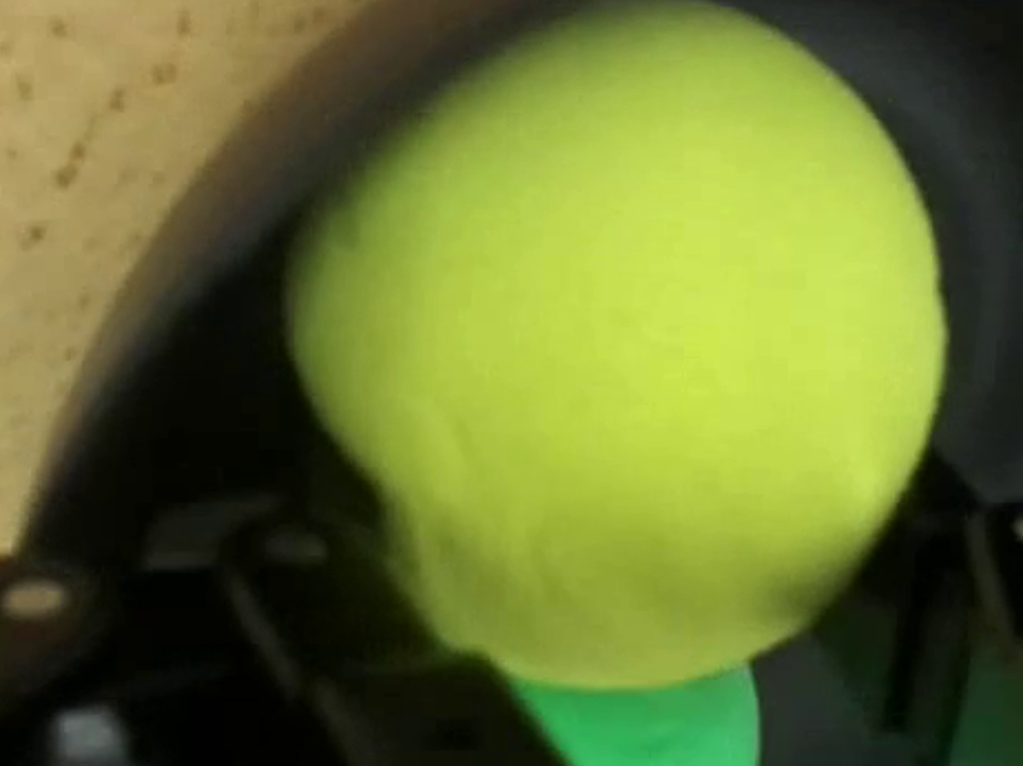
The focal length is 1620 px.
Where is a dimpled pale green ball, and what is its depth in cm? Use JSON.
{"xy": [621, 333], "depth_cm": 13.7}
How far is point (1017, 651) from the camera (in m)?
0.110
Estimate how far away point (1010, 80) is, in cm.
18.0
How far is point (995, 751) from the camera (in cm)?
11.2
